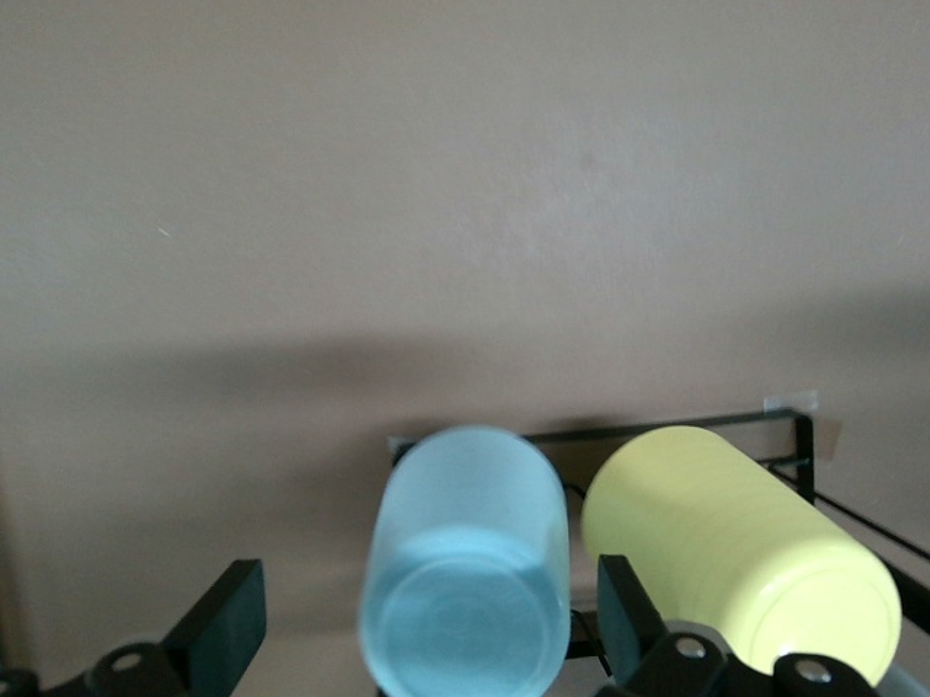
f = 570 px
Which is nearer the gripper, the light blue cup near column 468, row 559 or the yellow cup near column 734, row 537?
It's the light blue cup that's closer.
